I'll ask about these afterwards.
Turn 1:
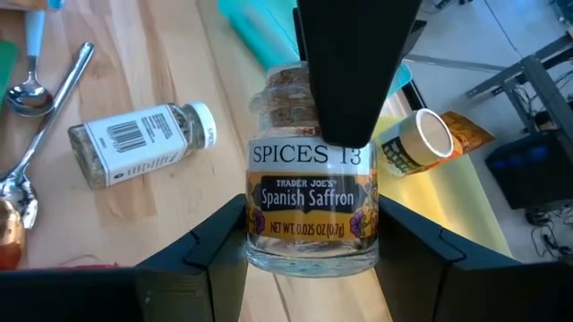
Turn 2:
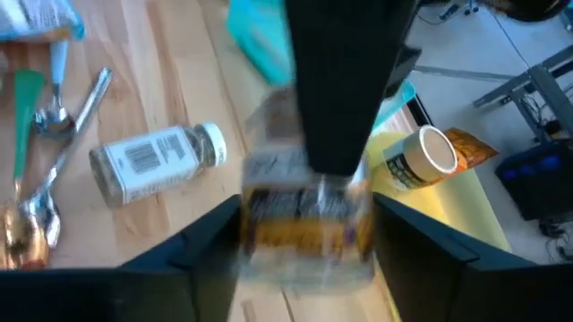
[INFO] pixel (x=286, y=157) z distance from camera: 7.8 cm.
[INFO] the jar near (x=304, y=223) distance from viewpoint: 7.6 cm.
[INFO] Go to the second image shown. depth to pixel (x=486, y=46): 279.5 cm.
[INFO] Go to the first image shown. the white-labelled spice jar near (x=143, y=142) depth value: 24.0 cm.
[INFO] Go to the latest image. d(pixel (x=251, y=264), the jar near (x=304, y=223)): 2.0 cm.
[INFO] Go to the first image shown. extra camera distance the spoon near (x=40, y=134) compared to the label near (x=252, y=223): 15.7 cm.
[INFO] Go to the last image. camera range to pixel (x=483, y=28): 295.7 cm.
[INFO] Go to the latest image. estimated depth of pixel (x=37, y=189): 23.8 cm.
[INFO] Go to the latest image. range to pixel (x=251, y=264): 8.1 cm.
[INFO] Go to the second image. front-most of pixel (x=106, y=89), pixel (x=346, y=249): Pixel (x=346, y=249).
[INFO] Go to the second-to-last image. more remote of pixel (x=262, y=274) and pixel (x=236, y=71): Pixel (x=236, y=71).
